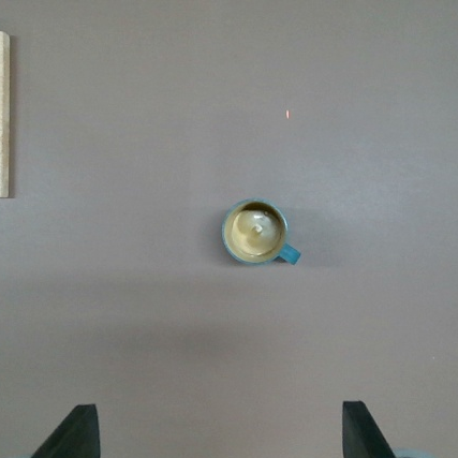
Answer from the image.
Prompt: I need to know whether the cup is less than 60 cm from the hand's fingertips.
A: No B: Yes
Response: B

